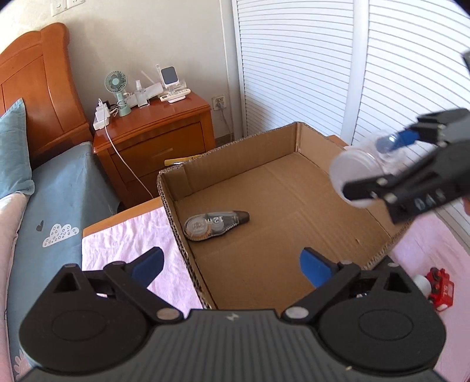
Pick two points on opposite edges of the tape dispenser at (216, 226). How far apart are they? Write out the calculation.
Physical size ≈ 3.3 cm
Edge pixels: (213, 212), (219, 236)
Apparent size = sqrt((219 - 213)^2 + (236 - 212)^2) = 25 px
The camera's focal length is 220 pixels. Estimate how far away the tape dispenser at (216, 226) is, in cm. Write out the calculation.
Distance from the camera = focal length * physical size / apparent size = 220 * 3.3 / 25 = 29.0 cm
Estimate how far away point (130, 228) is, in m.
0.32
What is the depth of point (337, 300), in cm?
6.8
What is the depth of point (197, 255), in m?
0.26
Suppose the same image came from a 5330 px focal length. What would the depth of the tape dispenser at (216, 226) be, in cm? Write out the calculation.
Distance from the camera = focal length * physical size / apparent size = 5330 * 3.3 / 25 = 703.6 cm
